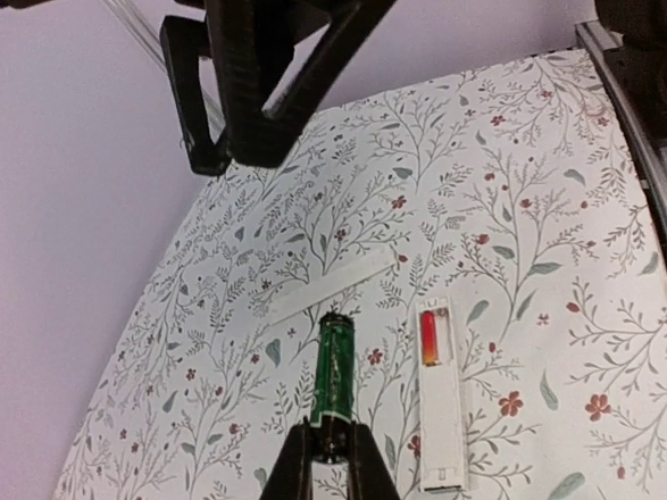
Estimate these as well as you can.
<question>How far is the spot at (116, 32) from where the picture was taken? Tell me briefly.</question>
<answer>Estimated at 0.604 meters.</answer>
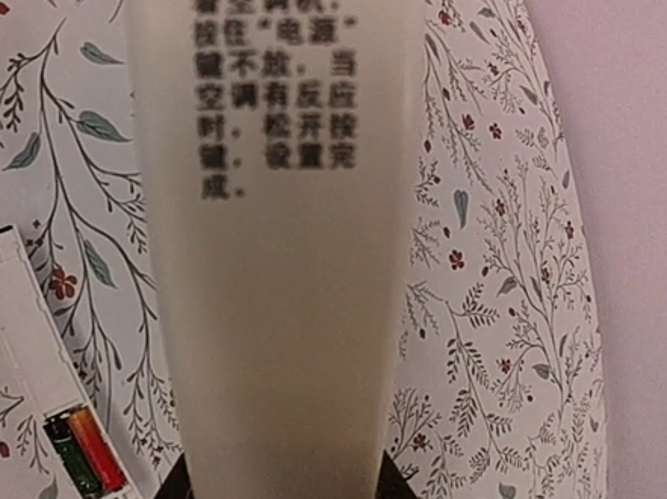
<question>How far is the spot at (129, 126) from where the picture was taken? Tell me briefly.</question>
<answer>Estimated at 0.267 meters.</answer>
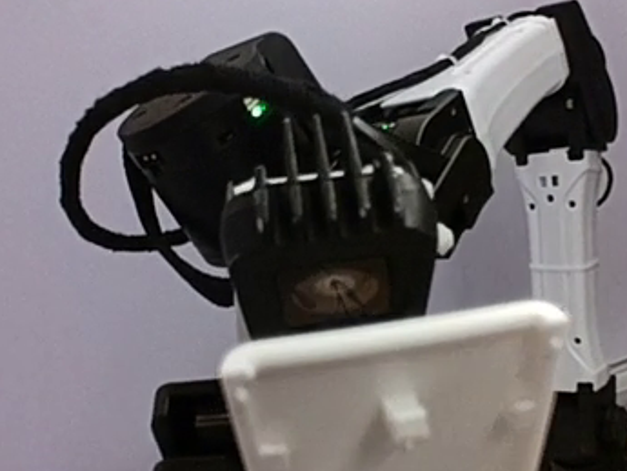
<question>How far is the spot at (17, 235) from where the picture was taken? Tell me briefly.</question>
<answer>Estimated at 0.684 meters.</answer>
